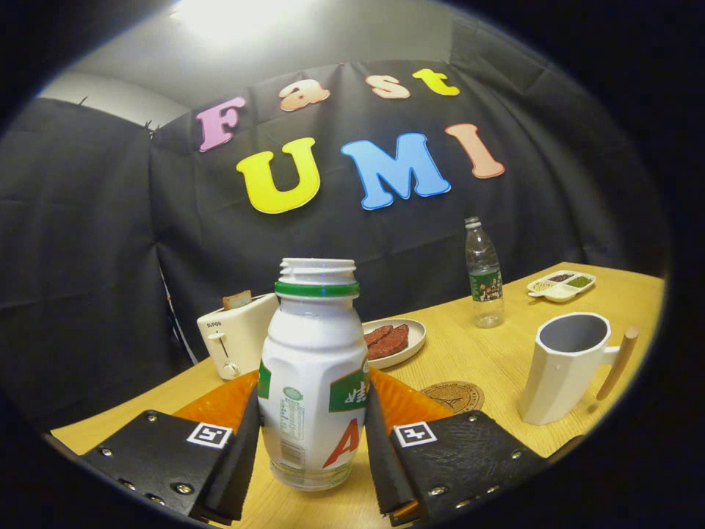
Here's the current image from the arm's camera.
<question>Tell me how far into the scene the spot at pixel (268, 164) sits, measured from the camera.
1. 81.8 cm
2. 152.8 cm
3. 285.6 cm
4. 533.7 cm</question>
<answer>1. 81.8 cm</answer>
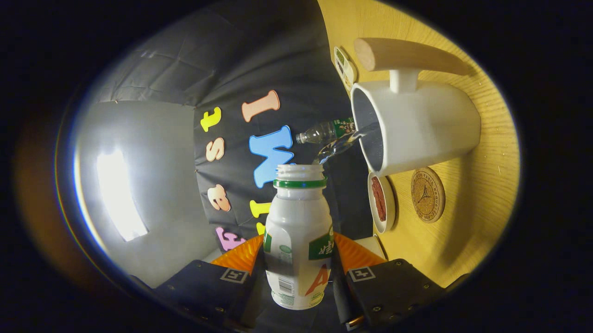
<question>Tell me how far into the scene the cork coaster near (427, 194) sits, measured from the camera.
1. 13.0 cm
2. 6.5 cm</question>
<answer>1. 13.0 cm</answer>
